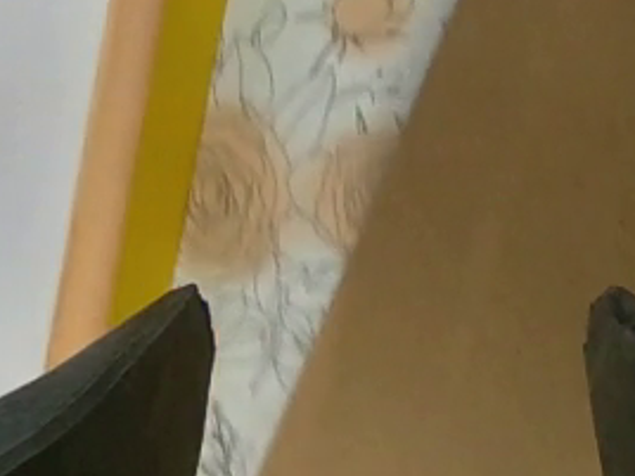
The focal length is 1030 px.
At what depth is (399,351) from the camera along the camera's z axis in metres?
0.20

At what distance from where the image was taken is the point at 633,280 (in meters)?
0.18

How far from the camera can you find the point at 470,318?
0.643ft

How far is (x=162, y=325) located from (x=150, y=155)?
0.328ft

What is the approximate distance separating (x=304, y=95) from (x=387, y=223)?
3.3 centimetres

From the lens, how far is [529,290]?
0.19 metres

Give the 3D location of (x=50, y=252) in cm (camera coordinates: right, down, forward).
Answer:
(-6.3, 0.3, 25.2)

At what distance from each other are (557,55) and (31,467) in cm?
13.0

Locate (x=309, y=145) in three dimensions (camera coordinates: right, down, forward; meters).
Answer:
(-0.001, -0.019, 0.215)

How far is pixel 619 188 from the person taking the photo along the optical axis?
18.0 cm

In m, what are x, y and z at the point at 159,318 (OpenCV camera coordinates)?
(-0.019, 0.010, 0.129)

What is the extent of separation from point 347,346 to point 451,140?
4.7 centimetres

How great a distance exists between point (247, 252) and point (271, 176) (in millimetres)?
17

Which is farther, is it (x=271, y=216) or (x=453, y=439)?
(x=271, y=216)

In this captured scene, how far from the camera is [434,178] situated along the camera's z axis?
0.20 m

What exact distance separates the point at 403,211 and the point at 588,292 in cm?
4.0

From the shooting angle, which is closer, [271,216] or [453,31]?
[453,31]

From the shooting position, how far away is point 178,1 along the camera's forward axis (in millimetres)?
215

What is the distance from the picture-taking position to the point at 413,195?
20.1 cm

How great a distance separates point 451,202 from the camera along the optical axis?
19.7 centimetres
